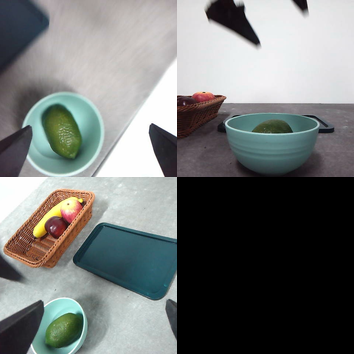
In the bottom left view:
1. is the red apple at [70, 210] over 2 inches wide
yes
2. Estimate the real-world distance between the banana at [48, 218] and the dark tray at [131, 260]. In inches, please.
11.8
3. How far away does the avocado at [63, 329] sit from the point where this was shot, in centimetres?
33.1
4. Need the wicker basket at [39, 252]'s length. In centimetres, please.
29.0
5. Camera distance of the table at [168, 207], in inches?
18.6
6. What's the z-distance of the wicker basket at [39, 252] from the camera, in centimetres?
52.3
